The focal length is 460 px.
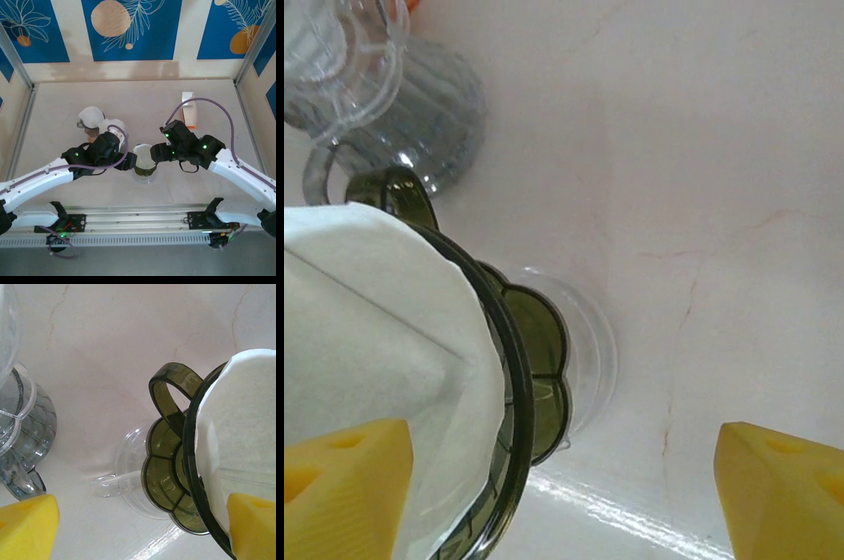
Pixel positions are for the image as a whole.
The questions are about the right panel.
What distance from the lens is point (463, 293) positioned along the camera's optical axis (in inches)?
4.16

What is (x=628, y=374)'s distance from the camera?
0.893ft

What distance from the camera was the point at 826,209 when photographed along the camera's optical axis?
255 mm

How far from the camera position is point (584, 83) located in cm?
29.5

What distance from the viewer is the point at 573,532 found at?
0.890ft

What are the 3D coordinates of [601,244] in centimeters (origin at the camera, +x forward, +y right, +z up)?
(28.3, 2.3, 2.2)

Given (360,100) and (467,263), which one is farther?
(360,100)

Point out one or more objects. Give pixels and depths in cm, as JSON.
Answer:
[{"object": "filter", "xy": [338, 338], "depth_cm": 13.1}, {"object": "dripper", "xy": [521, 385], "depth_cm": 11.1}]

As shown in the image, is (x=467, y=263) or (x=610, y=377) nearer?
(x=467, y=263)

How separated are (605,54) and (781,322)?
19.7 centimetres

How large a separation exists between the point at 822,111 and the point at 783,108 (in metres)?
0.020

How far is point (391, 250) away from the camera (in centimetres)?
11.5

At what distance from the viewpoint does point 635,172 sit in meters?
0.282

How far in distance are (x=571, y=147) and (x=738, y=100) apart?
103 mm

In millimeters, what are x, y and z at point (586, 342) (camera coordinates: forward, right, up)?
(279, 14, -38)

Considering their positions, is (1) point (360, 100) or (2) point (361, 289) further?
(1) point (360, 100)

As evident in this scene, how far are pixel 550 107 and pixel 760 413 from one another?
0.225 meters

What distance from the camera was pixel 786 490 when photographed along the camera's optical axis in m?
0.067
